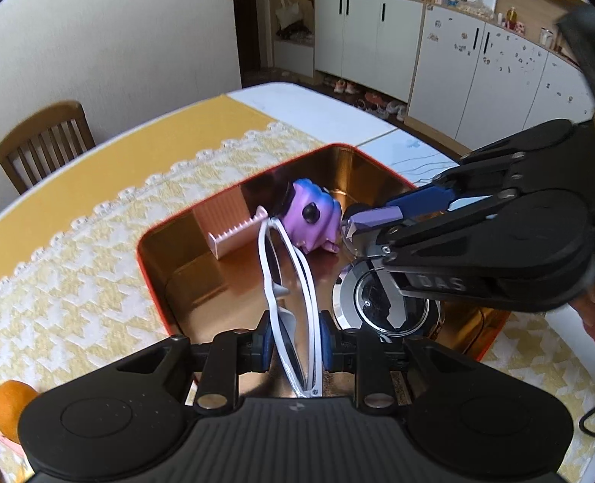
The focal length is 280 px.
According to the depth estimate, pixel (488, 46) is 42.1 inches from the camera.
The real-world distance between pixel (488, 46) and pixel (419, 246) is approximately 72.3 inches.
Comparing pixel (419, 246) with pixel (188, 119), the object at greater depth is pixel (188, 119).
